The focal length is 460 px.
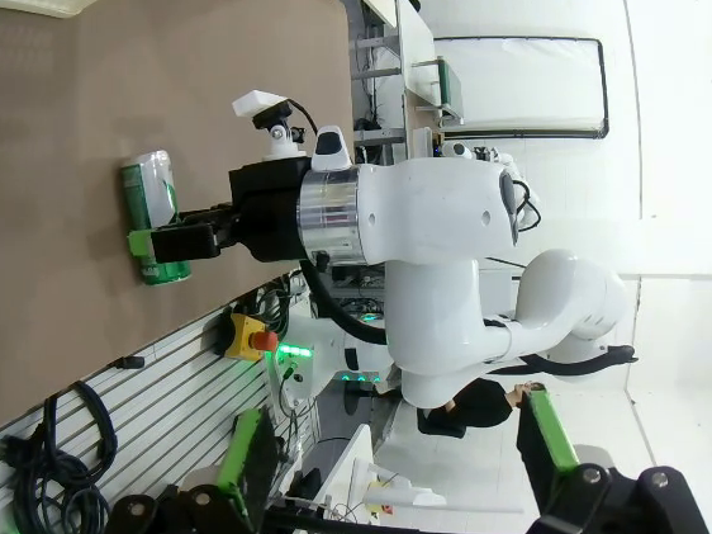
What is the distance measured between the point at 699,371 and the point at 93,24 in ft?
17.45

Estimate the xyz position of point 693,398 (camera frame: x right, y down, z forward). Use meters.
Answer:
(3.394, 1.295, 3.600)

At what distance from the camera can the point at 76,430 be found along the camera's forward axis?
49.4 centimetres

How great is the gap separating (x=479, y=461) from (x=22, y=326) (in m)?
3.77

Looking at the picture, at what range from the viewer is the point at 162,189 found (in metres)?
0.41

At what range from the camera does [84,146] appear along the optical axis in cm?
37.6

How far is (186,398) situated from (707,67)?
16.177 ft

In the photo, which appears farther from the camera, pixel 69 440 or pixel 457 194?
pixel 69 440

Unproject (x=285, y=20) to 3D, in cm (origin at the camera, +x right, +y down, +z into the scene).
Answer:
(-12.8, -44.1, 73.8)

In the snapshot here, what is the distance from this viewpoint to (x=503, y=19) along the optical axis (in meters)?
3.76

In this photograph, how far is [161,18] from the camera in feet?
1.50

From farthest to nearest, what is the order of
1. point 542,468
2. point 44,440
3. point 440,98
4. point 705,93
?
point 705,93
point 440,98
point 44,440
point 542,468

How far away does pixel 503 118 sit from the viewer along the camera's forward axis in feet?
13.19

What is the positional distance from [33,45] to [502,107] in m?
4.25

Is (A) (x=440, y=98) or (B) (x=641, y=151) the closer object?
(A) (x=440, y=98)

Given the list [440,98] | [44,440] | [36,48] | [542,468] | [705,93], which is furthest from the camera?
[705,93]

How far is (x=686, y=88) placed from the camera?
3.34m

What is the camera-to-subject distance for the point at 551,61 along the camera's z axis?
3.72 m

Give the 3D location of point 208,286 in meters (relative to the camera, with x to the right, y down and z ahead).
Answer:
(-0.193, 0.024, 0.579)

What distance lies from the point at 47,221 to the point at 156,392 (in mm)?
395

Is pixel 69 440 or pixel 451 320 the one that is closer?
pixel 451 320

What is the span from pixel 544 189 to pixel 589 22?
1.73m

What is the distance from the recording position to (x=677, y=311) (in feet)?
12.40
